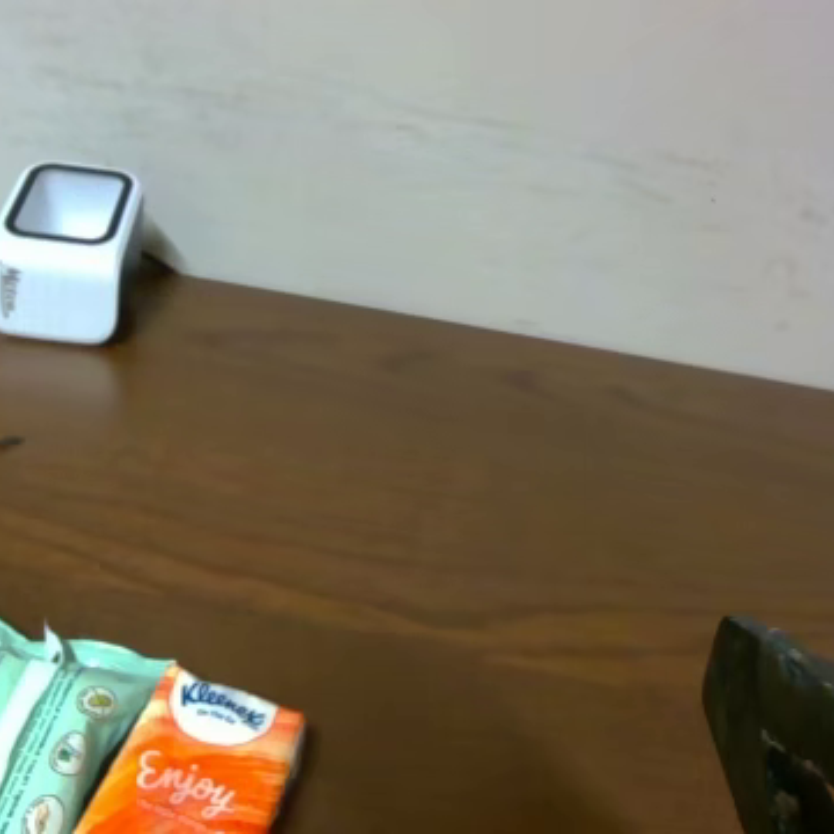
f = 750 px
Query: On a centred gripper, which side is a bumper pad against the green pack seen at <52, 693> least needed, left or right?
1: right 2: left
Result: 1
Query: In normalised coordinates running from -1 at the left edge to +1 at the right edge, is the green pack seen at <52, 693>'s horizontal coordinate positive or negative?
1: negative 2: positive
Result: 1
